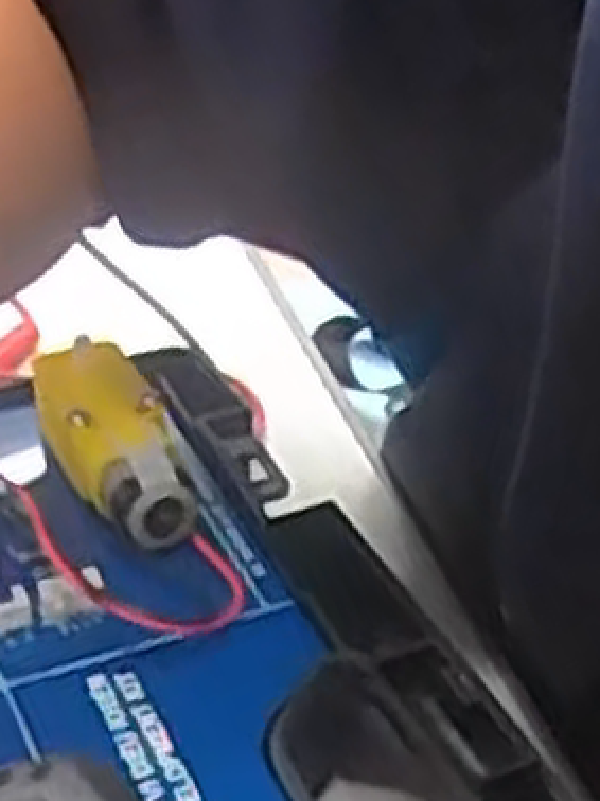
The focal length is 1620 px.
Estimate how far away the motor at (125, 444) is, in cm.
37.3
